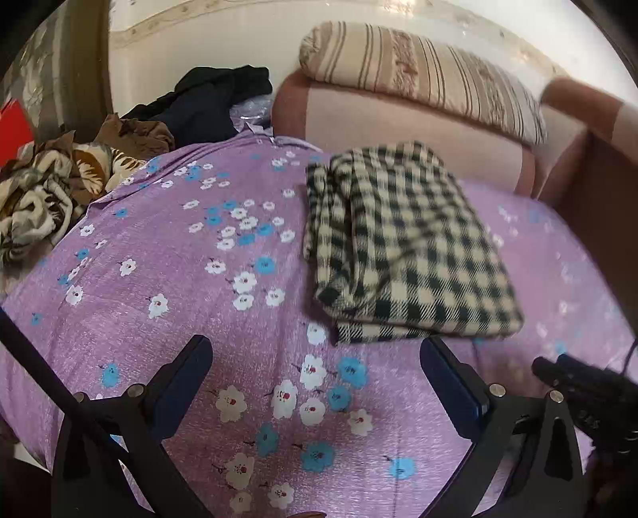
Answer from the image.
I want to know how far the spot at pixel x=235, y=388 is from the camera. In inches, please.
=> 6.2 inches
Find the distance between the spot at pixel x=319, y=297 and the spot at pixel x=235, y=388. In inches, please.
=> 3.6 inches
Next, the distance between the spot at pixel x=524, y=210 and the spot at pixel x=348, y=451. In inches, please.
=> 24.9 inches
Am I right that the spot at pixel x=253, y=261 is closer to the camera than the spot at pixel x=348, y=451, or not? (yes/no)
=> No
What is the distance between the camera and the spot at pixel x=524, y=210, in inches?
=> 17.1 inches
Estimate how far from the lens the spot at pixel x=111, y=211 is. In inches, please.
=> 11.4 inches
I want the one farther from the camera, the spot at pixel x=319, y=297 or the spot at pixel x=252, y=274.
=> The spot at pixel x=252, y=274
